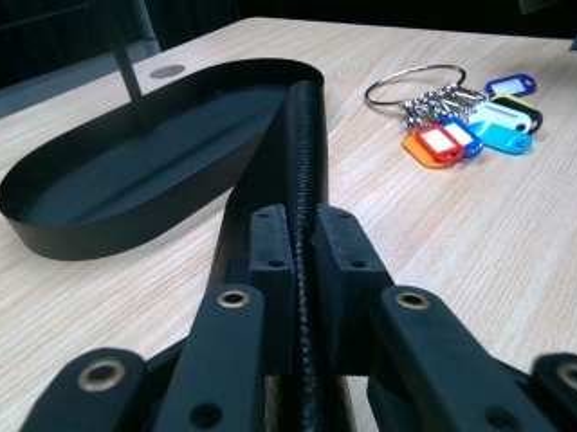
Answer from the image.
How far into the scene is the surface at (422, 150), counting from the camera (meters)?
0.298
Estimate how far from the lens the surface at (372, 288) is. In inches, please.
3.1
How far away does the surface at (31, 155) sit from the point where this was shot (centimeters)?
30.6
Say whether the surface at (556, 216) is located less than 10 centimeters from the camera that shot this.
no
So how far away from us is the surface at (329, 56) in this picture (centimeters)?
48.9
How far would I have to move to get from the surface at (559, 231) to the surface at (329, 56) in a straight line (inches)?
13.7
